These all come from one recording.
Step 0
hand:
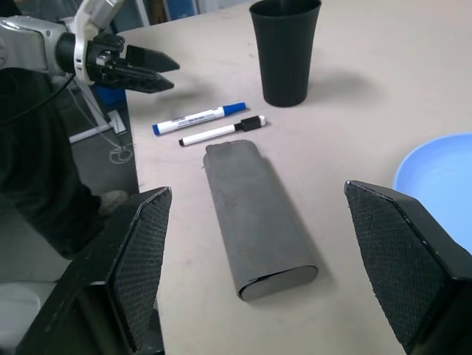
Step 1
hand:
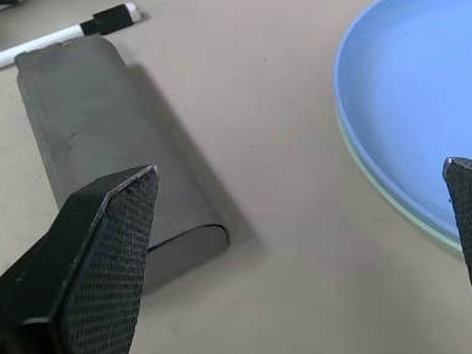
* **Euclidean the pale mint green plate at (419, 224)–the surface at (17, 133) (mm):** 234
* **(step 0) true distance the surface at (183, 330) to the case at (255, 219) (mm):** 100
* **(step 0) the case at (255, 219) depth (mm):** 244
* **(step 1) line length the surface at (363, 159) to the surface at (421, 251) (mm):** 48
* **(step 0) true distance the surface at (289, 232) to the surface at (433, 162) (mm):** 163
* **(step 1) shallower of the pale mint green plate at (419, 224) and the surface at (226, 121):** pale mint green plate at (419, 224)
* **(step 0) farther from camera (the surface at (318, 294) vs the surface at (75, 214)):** surface at (75, 214)
